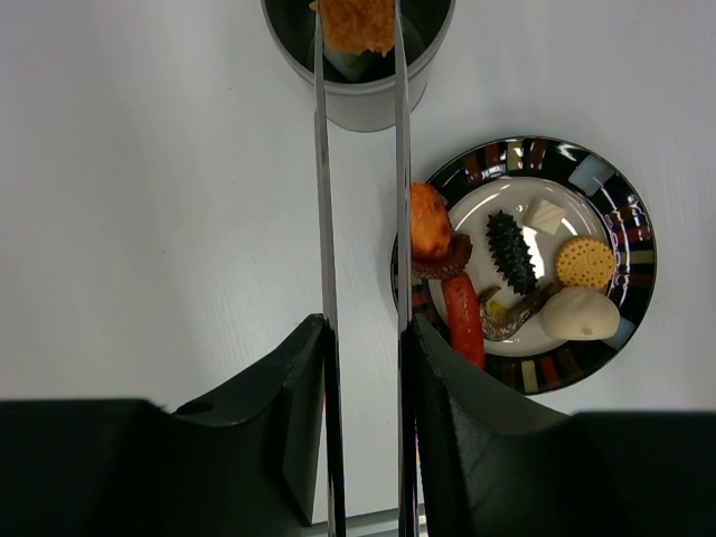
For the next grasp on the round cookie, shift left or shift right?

right

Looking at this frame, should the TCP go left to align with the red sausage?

no

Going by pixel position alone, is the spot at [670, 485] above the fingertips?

no

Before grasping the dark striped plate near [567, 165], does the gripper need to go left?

no

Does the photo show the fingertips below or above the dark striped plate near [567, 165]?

below

